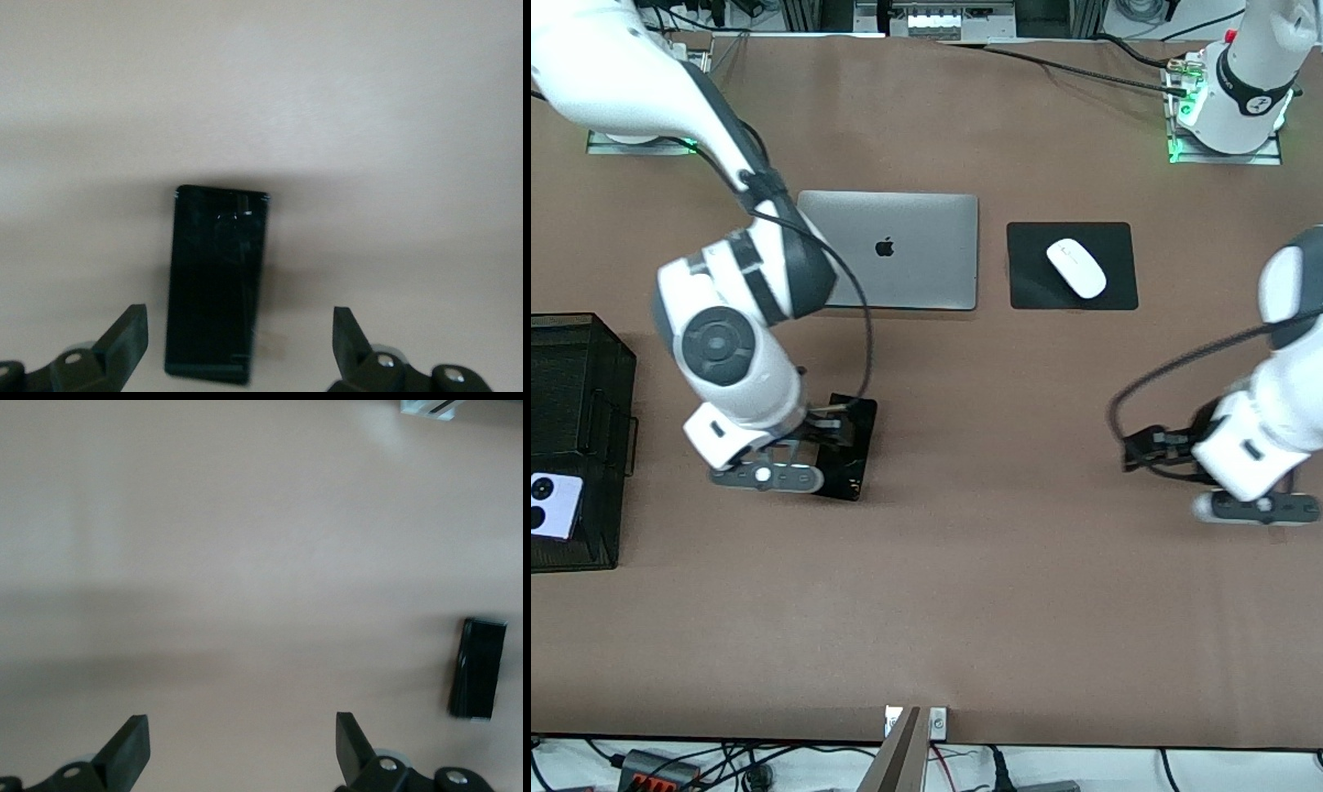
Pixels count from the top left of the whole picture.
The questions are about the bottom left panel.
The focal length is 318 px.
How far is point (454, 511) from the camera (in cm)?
45.3
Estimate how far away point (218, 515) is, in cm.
37.1
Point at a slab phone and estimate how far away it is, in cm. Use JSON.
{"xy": [478, 668], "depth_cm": 47.6}
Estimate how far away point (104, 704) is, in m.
0.357
